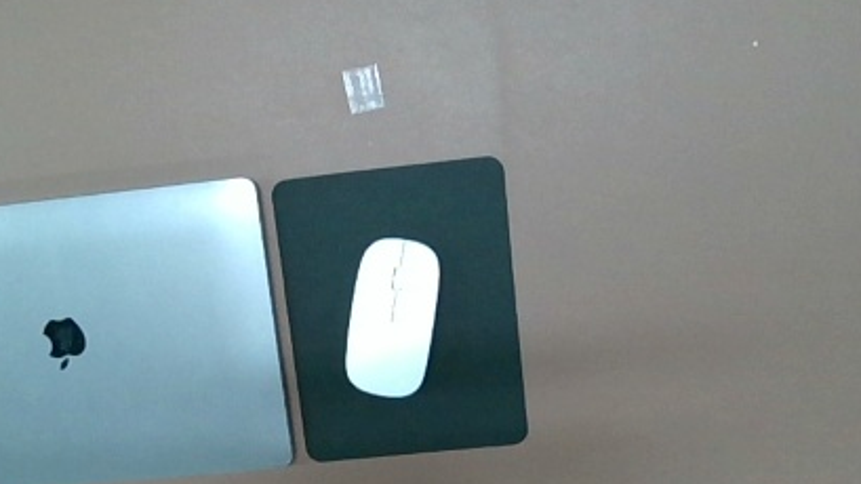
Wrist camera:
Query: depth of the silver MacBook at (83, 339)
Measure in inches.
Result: 23.3
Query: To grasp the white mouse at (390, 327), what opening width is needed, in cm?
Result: 5.7
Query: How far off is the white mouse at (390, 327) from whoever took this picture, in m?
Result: 0.581
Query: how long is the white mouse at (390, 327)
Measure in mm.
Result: 113
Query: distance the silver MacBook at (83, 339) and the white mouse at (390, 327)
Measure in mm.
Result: 224
